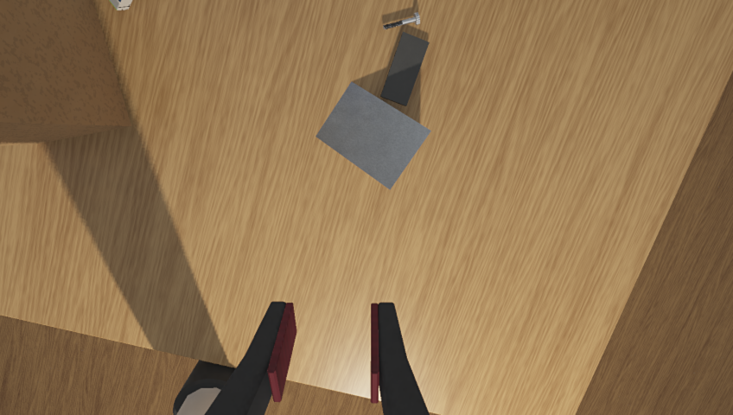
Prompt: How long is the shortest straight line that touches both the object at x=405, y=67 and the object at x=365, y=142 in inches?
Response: 0.2 inches

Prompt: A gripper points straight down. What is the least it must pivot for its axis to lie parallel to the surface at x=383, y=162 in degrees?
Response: 60 degrees

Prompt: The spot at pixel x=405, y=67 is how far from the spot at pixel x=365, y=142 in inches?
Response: 3.7 inches

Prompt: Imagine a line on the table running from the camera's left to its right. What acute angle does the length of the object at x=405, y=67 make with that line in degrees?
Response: 71 degrees

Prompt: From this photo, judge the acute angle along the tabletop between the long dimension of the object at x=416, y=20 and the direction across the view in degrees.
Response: 15 degrees

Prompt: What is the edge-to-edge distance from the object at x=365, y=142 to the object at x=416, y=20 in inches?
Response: 2.5 inches

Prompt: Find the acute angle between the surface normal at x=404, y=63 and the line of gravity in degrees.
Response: 0 degrees

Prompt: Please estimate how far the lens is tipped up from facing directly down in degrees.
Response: 12 degrees

